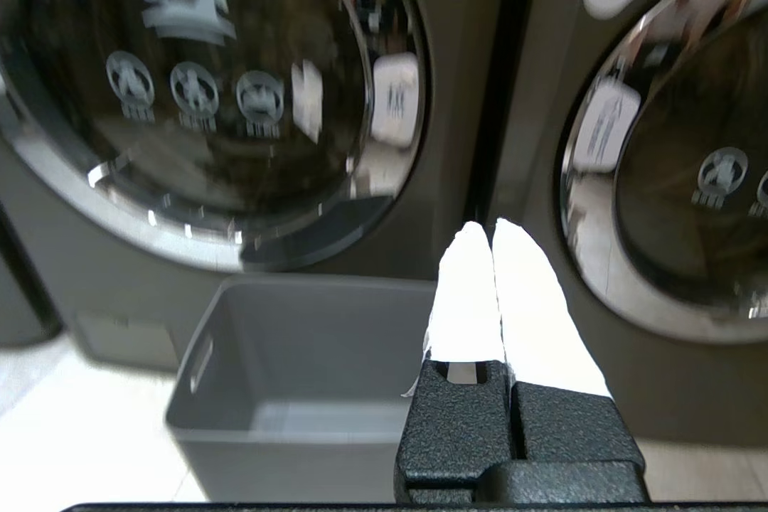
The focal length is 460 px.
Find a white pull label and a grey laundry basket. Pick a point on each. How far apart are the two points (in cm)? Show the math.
White pull label: pixel (612, 109), depth ~ 51.6 cm
Grey laundry basket: pixel (299, 370), depth ~ 80.9 cm
Offset across the image ~ 57.8 cm
Depth offset = 80.9 - 51.6 = 29.3 cm
Total distance = sqrt(offset across the image**2 + depth offset**2) = sqrt(57.8**2 + 29.3**2) = 64.8 cm
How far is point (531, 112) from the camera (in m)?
0.545
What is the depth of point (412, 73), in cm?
52.8
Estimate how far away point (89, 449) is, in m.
0.753
